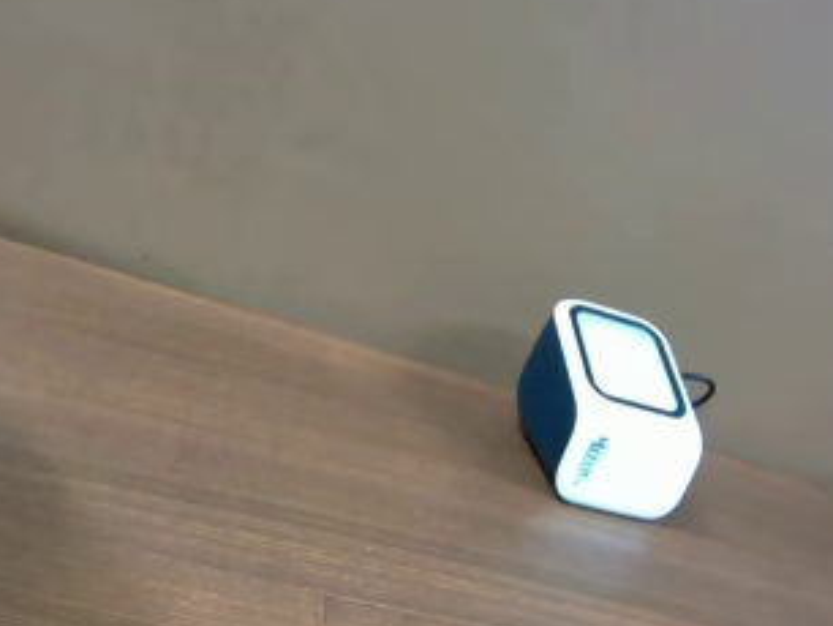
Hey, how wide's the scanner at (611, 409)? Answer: 11.7 centimetres.
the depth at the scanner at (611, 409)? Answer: 51.6 centimetres.
